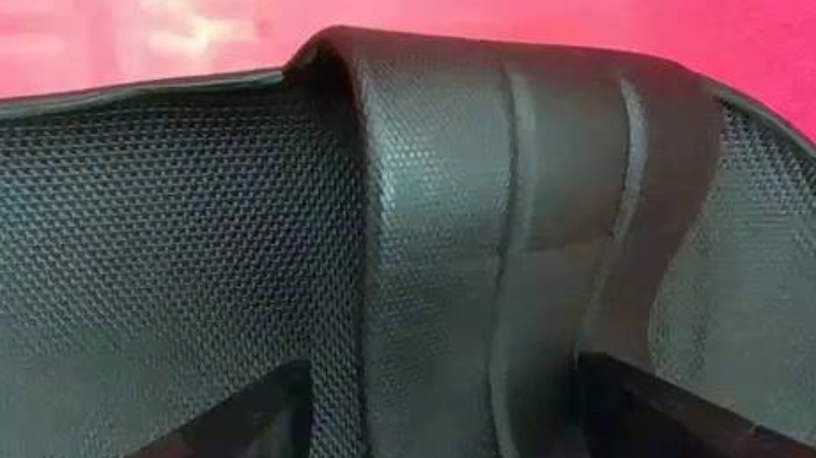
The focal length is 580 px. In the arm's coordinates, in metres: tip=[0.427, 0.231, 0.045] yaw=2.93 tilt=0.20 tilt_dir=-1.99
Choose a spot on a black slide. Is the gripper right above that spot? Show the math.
Black slide: at (423, 213)
Going straight down, the gripper lands at: (452, 383)
Offset right in the image ≈ -0.007 m
Offset up in the image ≈ 0.033 m
Image right, in the arm's axes = (cos(yaw), sin(yaw)) = (cos(2.93), sin(2.93)) = (-0.978, 0.210)
Image up, in the arm's axes = (-sin(yaw), cos(yaw)) = (-0.210, -0.978)
Move = offset right × image right + offset up × image up = -0.007 × (-0.978, 0.210) + 0.033 × (-0.210, -0.978) = (0.000, -0.034) m
Target = tip + move = (0.427, 0.231) + (0.000, -0.034) = (0.427, 0.197) m
Distance to move = √(0.000² + (-0.034)²) = 0.034 m
Lined up (within 0.02 m)? 0.034 ≥ 0.02, so no
